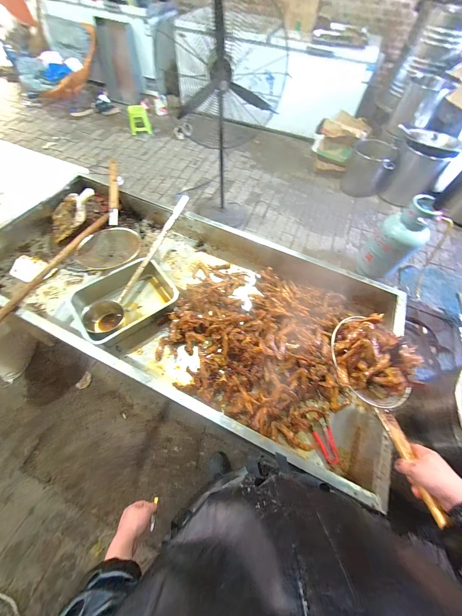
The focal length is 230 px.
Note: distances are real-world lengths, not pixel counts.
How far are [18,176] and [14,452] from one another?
5.353ft

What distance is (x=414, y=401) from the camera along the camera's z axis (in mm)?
785

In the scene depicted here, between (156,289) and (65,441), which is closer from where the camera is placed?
(156,289)

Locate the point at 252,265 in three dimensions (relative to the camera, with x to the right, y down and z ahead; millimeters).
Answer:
(114, -219, 1200)

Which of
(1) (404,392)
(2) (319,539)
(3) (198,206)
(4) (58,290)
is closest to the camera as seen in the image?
(2) (319,539)

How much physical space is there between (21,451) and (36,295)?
39.78 inches

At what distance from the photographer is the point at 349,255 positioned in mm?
2222

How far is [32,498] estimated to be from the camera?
4.051 ft

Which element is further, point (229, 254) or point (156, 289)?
point (229, 254)

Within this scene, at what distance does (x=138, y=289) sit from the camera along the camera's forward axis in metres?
1.109

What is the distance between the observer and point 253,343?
2.913 feet

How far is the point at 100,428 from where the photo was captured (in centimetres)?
139.7

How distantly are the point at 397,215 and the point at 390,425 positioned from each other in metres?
1.677

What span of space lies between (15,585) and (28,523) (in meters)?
0.216

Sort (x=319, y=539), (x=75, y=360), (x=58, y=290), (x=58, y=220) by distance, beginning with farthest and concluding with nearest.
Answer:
(x=75, y=360) → (x=58, y=220) → (x=58, y=290) → (x=319, y=539)

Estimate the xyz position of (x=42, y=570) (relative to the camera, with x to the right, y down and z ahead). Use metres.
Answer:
(-0.899, 1.250, 1.098)

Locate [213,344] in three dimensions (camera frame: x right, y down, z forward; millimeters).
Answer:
(-73, 154, 983)

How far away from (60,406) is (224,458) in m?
1.129

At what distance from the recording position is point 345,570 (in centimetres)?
21.0

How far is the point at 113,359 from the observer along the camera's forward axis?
783 mm

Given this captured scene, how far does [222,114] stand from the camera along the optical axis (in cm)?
164.9

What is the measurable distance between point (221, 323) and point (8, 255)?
1.142 metres

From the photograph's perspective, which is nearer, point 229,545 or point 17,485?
point 229,545
